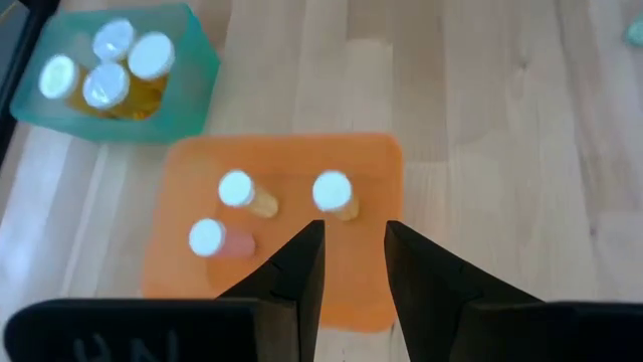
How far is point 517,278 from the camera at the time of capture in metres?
0.238

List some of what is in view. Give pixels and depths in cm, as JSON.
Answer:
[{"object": "orange bin", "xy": [291, 251], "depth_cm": 8.1}]

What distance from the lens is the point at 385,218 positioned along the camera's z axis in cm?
27.3

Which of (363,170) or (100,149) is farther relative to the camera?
(100,149)

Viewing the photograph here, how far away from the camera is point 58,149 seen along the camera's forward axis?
39.2 cm

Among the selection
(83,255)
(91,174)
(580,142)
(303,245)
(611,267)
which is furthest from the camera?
(91,174)

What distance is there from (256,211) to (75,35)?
1.012 ft

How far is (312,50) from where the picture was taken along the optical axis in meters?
0.342

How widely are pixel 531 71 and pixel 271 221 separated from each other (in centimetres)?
26.4

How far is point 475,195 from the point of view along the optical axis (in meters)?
0.262

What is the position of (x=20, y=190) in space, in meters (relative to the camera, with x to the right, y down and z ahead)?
(-0.365, 0.007, 0.387)

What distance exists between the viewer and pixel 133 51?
305mm

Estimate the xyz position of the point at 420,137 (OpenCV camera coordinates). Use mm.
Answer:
(85, -42, 287)

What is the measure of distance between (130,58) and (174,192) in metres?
0.144

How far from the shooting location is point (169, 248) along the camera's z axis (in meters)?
0.261

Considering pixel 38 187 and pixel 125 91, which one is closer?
pixel 125 91

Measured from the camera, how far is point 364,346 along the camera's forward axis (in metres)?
0.249

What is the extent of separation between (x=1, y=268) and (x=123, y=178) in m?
0.170
